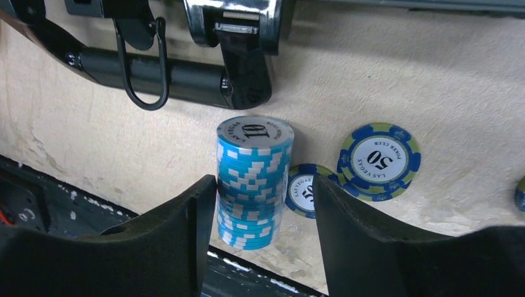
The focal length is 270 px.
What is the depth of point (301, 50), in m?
0.134
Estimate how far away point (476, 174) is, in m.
0.134
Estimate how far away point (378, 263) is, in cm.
6.3
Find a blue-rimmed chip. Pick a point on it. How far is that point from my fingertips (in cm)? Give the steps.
Where the fingertips would meet: pixel (264, 180), depth ≈ 15.0 cm
Blue-rimmed chip: pixel (379, 157), depth ≈ 14.0 cm
Ahead = object depth - fingertip depth = 14.0 - 15.0 = -1.0 cm
Right of the fingertips ≈ 6.0 cm
Down from the fingertips ≈ -1.3 cm
Straight-line distance = √(ahead² + right² + down²) = √((-1.0)² + 6.0² + (-1.3)²) = 6.2 cm
